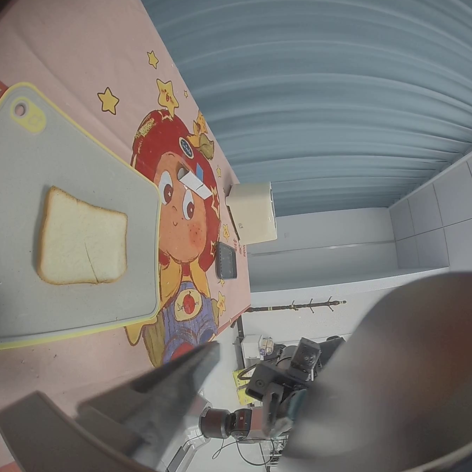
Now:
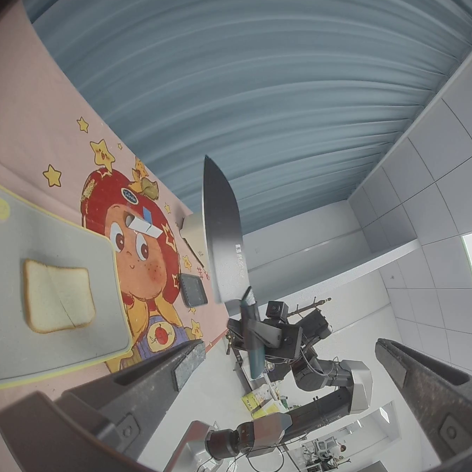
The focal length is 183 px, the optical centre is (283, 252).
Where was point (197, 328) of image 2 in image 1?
[222, 301]
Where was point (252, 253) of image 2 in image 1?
[281, 236]
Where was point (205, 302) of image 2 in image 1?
[234, 276]
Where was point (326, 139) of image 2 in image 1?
[386, 141]
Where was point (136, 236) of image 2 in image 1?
[185, 191]
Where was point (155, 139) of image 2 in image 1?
[215, 101]
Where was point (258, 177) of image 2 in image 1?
[308, 163]
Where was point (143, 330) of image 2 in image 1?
[172, 295]
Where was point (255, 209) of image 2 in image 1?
[295, 194]
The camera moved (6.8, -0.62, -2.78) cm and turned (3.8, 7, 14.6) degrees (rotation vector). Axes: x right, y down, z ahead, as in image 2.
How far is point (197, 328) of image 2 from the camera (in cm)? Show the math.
Match in image 1: (222, 301)
Lens distortion: too large to triangulate
Estimated depth ≈ 48.8 cm
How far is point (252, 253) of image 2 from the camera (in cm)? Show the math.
Match in image 1: (281, 236)
Lens distortion: small
Without the rotation = (281, 236) rotated by (-3.8, -7, -14.6) degrees = (256, 252)
Shift in x = 256 − 252 = 4 px, too small to triangulate
Estimated depth ≈ 299.6 cm
